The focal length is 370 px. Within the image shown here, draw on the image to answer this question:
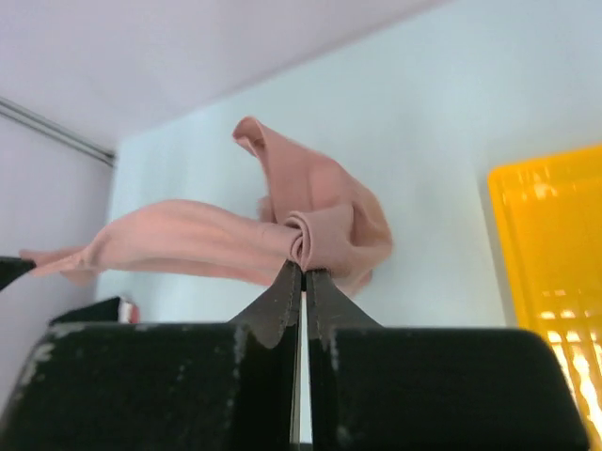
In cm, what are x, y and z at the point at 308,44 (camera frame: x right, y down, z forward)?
(0.7, -36.3, 72.3)

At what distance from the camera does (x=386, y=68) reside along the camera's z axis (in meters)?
0.67

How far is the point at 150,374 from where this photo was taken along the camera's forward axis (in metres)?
0.03

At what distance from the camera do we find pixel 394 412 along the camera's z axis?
3.2 centimetres

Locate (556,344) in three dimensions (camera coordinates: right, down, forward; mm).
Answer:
(291, 135, 421)

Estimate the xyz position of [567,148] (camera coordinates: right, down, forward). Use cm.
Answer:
(35.5, -10.7, 49.2)

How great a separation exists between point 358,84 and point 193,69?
35.0cm

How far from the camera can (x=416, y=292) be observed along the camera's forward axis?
53.3 cm

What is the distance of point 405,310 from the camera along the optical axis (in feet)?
1.75

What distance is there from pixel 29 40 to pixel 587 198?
94.8cm

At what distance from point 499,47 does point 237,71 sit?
49.8 cm

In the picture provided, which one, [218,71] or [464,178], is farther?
[218,71]

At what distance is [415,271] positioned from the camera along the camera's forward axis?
542 mm

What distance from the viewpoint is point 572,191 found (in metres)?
0.46

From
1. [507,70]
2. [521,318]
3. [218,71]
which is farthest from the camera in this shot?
[218,71]

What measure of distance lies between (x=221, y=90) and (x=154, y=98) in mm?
159

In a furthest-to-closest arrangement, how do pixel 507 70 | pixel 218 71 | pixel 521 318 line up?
pixel 218 71, pixel 507 70, pixel 521 318

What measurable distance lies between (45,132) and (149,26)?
1.509 feet

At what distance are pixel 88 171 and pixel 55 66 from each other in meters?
0.33

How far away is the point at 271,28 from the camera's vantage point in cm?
68.3

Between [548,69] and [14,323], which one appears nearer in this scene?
[548,69]

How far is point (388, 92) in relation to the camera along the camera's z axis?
2.141ft

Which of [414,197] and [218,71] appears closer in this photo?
[414,197]
